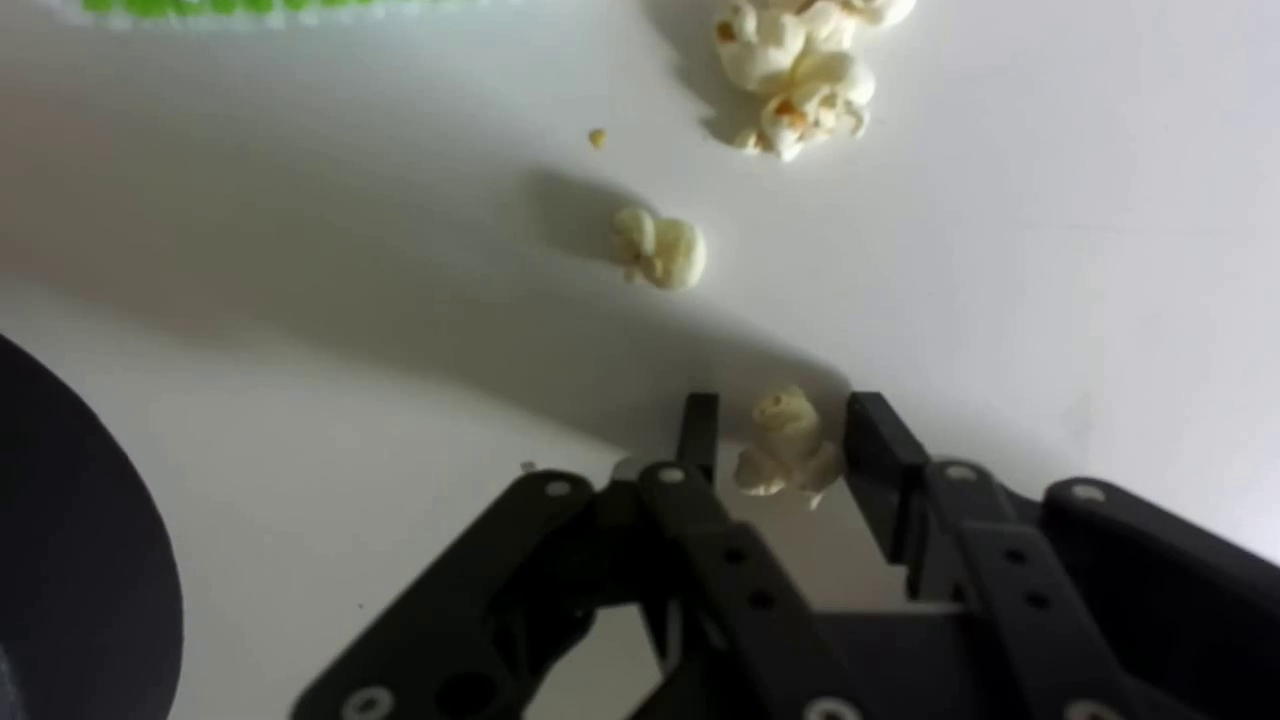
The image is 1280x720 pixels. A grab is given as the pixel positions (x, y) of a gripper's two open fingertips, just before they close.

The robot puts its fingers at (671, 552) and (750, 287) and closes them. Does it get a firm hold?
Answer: No

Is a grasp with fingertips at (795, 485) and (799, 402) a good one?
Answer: No

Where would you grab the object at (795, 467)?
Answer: [[789, 530], [806, 353]]

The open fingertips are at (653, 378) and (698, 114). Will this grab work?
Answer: Yes

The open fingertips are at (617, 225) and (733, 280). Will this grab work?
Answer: No

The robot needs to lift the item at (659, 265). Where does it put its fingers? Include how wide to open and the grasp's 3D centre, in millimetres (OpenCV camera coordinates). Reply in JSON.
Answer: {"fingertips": [[633, 331], [684, 165]], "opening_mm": 37, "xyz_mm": [3, -24, 159]}

